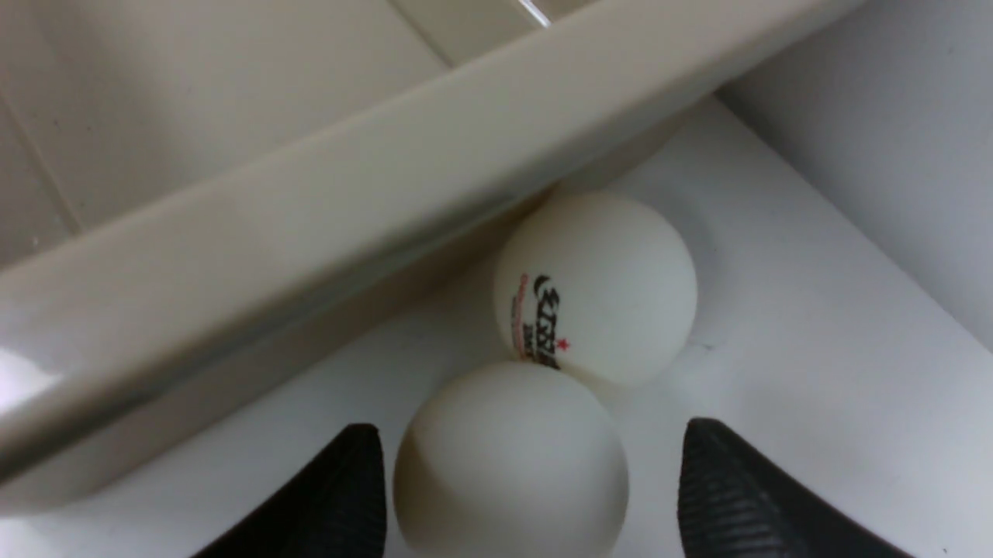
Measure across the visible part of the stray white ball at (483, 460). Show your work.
Actual size ≈ 3.6 cm
Edges: (396, 460), (625, 460)
Size in pixels = 625 - 396 = 229 px
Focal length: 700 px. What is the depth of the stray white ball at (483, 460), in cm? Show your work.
Depth = focal length * actual size / size in pixels = 700 * 3.6 / 229 = 11.0 cm
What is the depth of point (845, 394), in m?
0.155
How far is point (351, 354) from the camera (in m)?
0.146
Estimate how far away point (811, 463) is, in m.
0.146
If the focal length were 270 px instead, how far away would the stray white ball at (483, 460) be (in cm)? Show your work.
Depth = focal length * actual size / size in pixels = 270 * 3.6 / 229 = 4.2 cm
